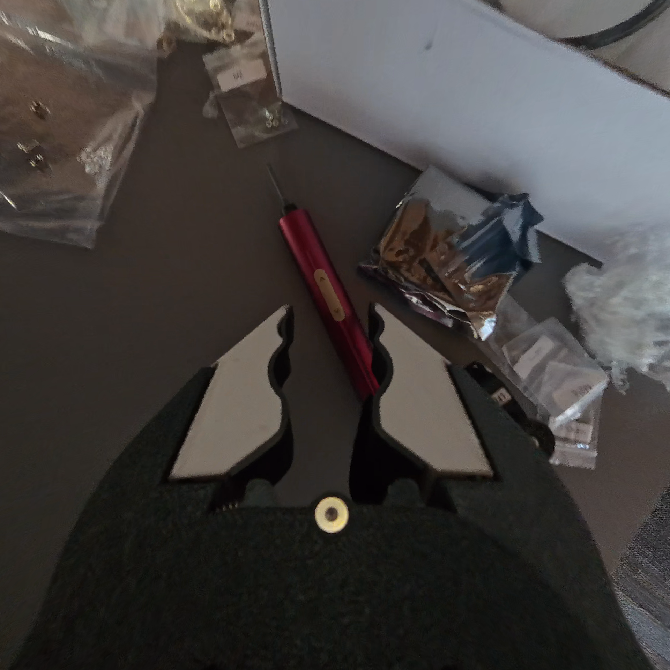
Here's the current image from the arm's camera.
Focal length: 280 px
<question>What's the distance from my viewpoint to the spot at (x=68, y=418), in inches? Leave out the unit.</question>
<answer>6</answer>
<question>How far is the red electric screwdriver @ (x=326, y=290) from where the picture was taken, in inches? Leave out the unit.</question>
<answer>6</answer>
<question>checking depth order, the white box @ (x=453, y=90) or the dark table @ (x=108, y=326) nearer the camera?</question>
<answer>white box</answer>
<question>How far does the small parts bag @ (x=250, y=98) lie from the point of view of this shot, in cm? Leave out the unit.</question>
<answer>18</answer>
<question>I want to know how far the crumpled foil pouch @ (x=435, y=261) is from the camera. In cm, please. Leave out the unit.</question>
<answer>16</answer>
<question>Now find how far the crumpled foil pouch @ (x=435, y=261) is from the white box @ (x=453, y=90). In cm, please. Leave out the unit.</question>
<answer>8</answer>
